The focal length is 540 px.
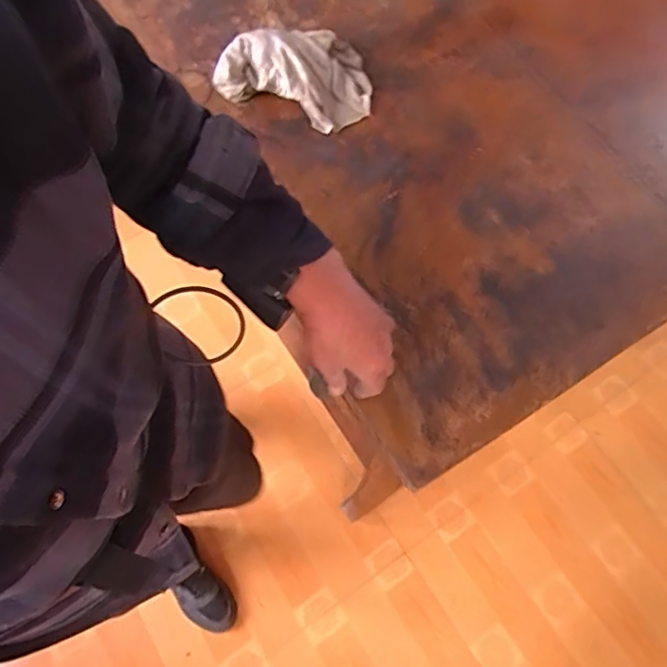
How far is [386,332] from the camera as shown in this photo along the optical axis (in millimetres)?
531

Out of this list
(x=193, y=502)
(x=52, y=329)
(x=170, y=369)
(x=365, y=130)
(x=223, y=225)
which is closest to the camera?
(x=52, y=329)

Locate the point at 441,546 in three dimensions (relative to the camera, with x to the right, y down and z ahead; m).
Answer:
(0.265, 0.524, 1.342)

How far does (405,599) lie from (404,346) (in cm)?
87.2

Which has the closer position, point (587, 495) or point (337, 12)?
point (337, 12)

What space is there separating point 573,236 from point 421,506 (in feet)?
2.746

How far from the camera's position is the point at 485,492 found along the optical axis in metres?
1.400

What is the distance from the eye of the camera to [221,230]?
0.436 meters

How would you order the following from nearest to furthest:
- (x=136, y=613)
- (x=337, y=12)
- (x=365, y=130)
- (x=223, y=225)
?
1. (x=223, y=225)
2. (x=365, y=130)
3. (x=337, y=12)
4. (x=136, y=613)

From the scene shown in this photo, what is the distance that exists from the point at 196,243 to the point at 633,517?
4.630 feet

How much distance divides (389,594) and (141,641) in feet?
1.854

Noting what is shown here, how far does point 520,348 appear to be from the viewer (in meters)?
0.675

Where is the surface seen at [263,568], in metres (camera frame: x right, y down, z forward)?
(-0.167, 0.564, 1.304)

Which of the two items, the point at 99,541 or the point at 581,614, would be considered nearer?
the point at 99,541

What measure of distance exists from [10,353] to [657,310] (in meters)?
0.739

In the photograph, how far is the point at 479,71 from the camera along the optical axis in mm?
868

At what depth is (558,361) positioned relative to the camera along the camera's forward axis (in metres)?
0.670

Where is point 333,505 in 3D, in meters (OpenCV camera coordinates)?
(-0.001, 0.425, 1.346)

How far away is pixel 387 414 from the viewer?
0.632 meters

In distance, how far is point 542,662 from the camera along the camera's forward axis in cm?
124.7

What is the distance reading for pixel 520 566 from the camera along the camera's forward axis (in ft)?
4.394

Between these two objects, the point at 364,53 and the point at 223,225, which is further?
the point at 364,53

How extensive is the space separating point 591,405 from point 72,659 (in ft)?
4.587
